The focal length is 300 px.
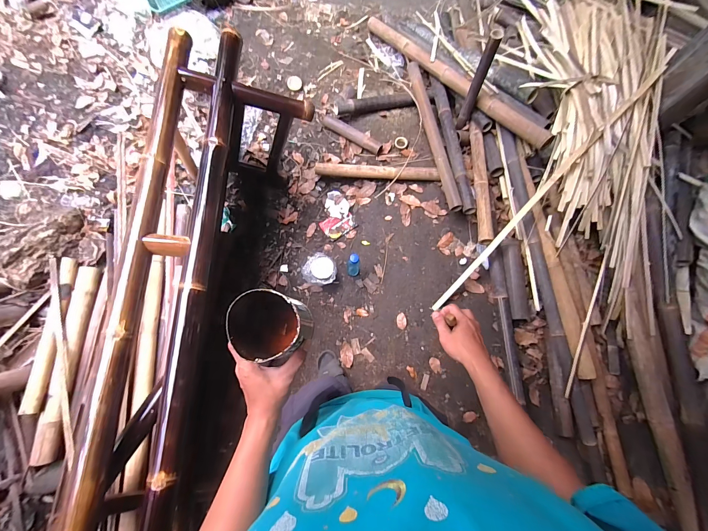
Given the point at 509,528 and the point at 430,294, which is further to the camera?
the point at 430,294

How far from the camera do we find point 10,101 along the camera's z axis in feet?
5.037

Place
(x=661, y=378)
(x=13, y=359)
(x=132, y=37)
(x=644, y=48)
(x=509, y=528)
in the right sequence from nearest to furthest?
(x=509, y=528) < (x=13, y=359) < (x=661, y=378) < (x=644, y=48) < (x=132, y=37)

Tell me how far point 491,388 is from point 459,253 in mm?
1211

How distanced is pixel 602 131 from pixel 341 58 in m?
1.545

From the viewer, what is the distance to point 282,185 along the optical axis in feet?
5.531

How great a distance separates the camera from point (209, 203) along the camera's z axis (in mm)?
962

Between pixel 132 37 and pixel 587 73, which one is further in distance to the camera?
pixel 132 37

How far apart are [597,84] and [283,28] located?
1.869 metres

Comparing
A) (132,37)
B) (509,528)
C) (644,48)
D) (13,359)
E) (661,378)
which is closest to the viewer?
(509,528)

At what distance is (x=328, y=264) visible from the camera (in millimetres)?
1464

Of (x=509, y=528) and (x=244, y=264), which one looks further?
(x=244, y=264)

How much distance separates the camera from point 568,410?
54.24 inches

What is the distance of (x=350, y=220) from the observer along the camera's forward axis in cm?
166.8

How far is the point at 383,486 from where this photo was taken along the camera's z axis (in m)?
0.271

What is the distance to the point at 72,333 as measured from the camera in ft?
4.190

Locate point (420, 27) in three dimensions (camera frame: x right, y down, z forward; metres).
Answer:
(0.426, -1.538, 1.965)

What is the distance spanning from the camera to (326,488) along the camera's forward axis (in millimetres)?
292

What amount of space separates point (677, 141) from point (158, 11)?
2.849 meters

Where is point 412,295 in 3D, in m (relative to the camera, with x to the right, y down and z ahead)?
(0.295, 0.151, 1.549)

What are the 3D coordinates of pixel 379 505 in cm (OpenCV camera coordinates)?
(2.1, 19.6, 24.9)

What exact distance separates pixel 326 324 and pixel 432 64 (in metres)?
1.626

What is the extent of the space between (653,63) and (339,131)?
155.3cm
